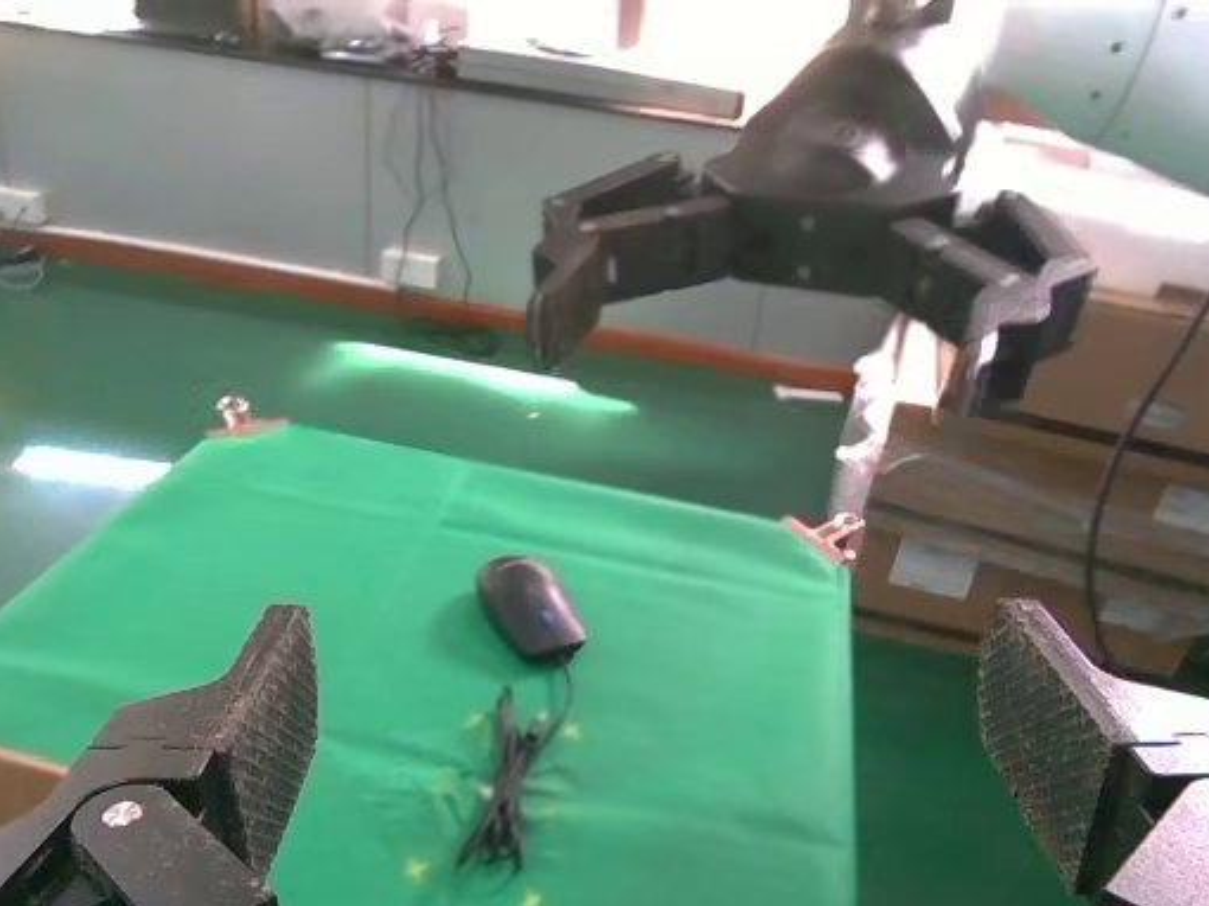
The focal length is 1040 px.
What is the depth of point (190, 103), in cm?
293.6
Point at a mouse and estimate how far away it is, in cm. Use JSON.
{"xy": [522, 594], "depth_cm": 74.0}
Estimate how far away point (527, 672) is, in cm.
71.0
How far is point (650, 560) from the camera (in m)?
0.836
